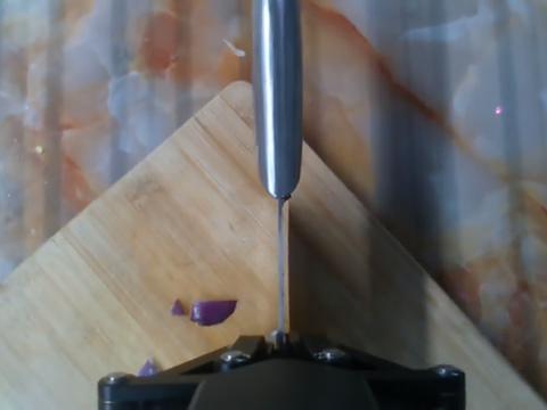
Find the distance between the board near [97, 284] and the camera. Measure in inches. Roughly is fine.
12 in.
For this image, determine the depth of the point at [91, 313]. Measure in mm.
I'd estimate 293 mm.
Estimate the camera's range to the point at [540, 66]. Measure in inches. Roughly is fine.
Around 12 in.
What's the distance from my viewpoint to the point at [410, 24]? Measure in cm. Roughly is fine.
Around 32 cm.
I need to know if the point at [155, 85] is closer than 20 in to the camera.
Yep.
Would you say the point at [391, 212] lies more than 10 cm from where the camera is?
Yep.
